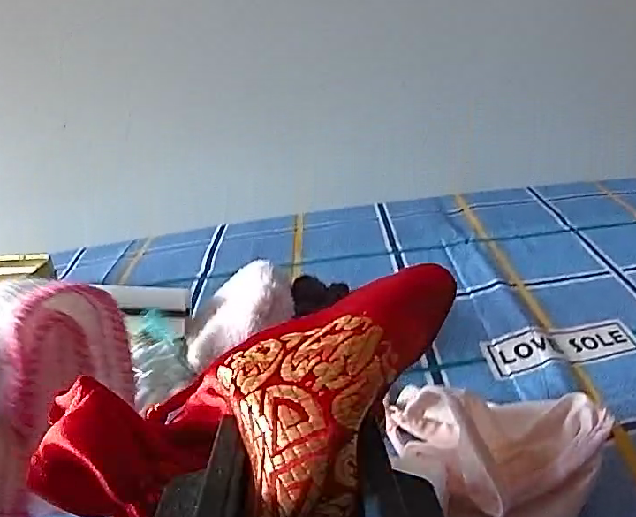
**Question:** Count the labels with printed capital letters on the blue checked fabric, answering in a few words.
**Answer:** Just one label

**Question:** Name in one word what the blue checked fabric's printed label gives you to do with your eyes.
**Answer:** Read

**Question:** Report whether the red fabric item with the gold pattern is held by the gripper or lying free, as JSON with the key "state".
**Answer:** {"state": "held"}

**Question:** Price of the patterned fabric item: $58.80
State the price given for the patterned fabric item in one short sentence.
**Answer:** The patterned fabric item costs $58.80.

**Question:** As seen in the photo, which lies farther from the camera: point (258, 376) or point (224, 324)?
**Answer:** Point (224, 324), it's more distant.

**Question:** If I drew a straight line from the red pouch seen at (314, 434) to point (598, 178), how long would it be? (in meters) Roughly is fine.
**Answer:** Just about 0.55 m.

